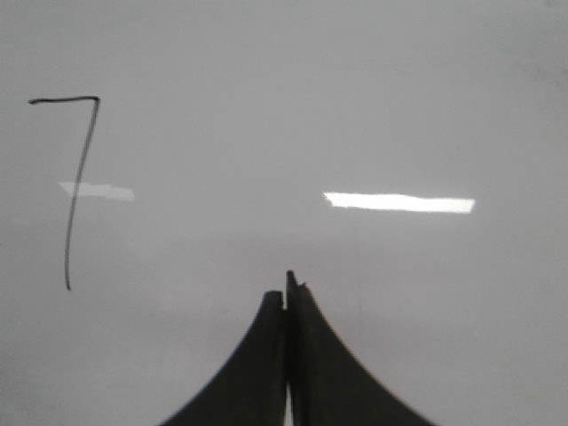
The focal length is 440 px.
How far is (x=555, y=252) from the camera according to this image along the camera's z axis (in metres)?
0.31

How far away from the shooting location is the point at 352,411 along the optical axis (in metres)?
0.06

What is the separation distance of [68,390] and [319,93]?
0.31 meters

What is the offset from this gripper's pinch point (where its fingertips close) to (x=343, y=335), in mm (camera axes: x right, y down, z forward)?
(44, 66, 209)

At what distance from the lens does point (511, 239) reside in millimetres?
317

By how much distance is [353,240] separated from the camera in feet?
1.09

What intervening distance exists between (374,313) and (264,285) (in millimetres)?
85

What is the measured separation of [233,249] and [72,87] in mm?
203

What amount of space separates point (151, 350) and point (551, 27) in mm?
391

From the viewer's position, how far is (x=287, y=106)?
1.152ft

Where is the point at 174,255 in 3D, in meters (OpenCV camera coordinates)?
(-0.086, 0.042, 0.352)

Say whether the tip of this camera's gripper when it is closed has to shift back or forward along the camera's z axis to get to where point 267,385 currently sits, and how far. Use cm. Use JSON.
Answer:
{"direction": "back", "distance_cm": 4.5}

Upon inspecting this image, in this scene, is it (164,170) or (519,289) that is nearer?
(519,289)

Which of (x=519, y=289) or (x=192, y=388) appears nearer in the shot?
(x=519, y=289)

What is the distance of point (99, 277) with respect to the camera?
0.36 m

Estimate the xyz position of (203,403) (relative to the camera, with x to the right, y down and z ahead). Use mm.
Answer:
(-12, 31, 67)

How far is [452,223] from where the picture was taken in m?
0.32

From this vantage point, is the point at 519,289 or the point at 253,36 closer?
the point at 519,289

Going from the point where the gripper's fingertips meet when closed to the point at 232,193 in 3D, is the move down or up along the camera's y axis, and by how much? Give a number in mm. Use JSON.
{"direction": "up", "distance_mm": 39}

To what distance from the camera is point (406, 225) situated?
0.33 meters

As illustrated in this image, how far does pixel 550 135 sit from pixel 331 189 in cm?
16.3

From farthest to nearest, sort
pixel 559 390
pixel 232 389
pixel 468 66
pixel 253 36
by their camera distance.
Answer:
pixel 253 36, pixel 468 66, pixel 559 390, pixel 232 389

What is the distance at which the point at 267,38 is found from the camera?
0.36m

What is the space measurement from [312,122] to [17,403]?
335mm

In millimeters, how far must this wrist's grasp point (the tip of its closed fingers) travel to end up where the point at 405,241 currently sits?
229

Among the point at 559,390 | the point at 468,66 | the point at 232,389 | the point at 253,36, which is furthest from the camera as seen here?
the point at 253,36

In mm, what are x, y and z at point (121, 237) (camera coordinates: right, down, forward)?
(-132, 29, 361)
